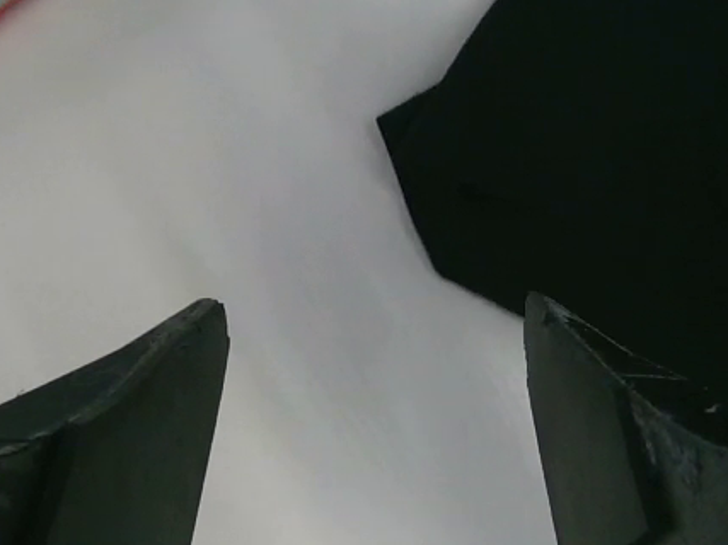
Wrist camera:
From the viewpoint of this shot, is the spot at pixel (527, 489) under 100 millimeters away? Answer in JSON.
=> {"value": false}
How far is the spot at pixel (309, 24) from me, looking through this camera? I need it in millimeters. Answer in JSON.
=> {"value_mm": 271}
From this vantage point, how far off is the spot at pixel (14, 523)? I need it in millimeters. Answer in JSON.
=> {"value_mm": 66}
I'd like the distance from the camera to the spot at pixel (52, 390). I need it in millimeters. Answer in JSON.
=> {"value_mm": 94}
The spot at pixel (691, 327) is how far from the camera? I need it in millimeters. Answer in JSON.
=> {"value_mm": 254}
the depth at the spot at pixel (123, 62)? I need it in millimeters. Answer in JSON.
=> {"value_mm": 290}
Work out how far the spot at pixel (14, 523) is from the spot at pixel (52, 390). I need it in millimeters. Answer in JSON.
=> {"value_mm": 31}
